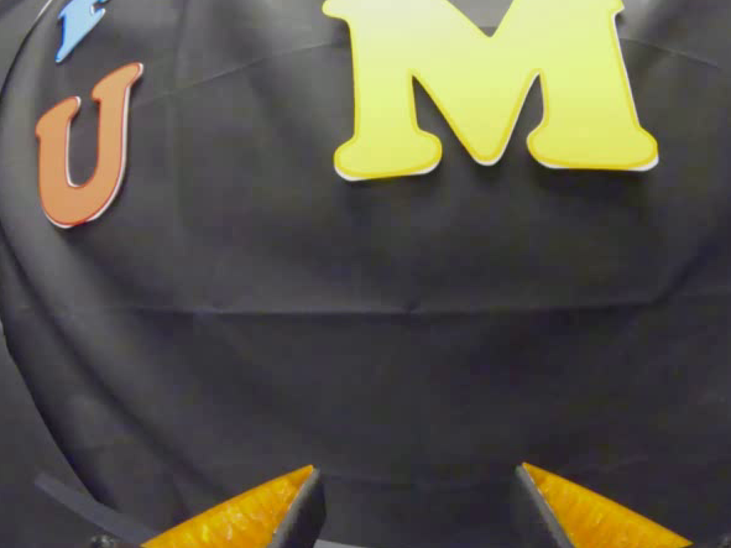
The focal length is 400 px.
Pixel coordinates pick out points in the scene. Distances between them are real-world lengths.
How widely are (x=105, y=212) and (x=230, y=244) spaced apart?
274mm

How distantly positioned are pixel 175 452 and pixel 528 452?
60.4 cm

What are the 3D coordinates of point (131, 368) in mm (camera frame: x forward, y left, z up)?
(579, 408, -166)

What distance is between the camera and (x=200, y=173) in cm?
46.8

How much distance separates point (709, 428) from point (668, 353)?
17.2cm

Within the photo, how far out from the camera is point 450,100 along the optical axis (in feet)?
1.21

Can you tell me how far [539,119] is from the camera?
0.35m

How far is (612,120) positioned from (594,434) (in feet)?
1.40

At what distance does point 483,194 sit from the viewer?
386 mm

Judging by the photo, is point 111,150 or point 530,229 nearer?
point 530,229

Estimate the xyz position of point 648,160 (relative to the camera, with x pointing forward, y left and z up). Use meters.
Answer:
(0.326, -0.288, 0.151)

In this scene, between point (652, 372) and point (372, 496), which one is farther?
point (372, 496)

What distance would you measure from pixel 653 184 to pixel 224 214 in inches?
19.43

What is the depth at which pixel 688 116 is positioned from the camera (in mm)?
299

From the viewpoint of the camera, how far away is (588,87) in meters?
0.33

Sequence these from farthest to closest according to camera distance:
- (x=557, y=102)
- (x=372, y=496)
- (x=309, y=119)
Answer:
(x=372, y=496) → (x=309, y=119) → (x=557, y=102)

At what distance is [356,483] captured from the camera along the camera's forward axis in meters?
0.50

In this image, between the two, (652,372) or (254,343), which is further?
(254,343)

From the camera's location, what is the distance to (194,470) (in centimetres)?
60.0

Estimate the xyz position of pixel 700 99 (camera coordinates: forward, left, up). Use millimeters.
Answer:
(287, -365, 255)

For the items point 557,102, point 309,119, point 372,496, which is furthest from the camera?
point 372,496

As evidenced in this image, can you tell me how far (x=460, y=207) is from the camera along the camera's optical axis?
394 mm

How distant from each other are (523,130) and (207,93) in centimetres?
39.5
